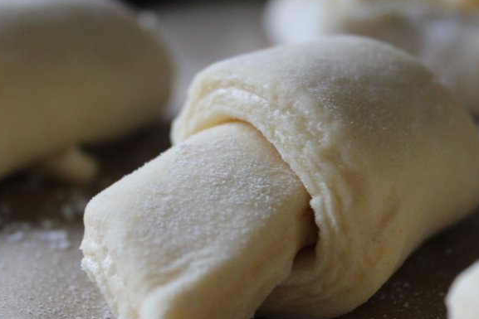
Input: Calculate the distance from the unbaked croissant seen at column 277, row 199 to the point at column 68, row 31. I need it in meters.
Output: 0.101 meters.
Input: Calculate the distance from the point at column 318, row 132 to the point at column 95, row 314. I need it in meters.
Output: 0.057 meters.
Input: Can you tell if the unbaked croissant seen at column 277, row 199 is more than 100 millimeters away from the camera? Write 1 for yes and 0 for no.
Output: 1
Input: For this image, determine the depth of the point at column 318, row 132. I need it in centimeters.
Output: 25.1 centimeters.
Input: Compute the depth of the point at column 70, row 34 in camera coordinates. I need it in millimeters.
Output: 325 millimeters.
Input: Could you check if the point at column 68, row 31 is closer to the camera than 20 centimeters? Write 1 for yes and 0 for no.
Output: 0
